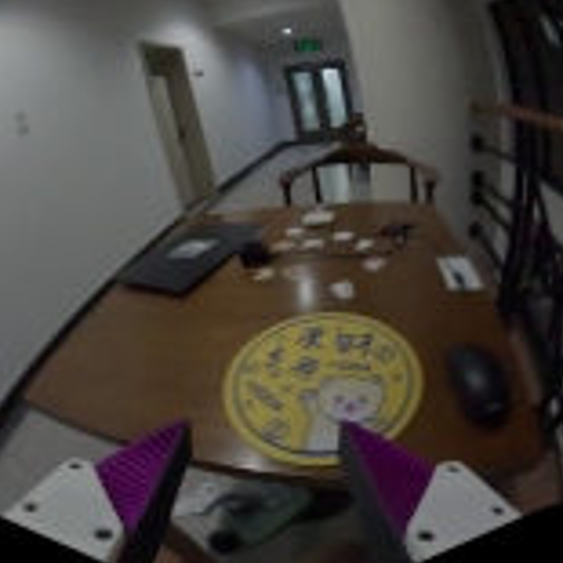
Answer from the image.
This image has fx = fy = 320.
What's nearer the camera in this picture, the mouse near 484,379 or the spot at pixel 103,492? the spot at pixel 103,492
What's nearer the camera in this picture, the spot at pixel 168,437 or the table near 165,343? the spot at pixel 168,437
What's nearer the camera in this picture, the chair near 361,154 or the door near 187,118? the chair
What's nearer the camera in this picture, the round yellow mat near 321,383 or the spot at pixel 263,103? the round yellow mat near 321,383
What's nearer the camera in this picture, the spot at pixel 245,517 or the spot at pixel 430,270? the spot at pixel 430,270
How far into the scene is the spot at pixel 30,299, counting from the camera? 146.6 cm
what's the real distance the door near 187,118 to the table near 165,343 372.3 cm
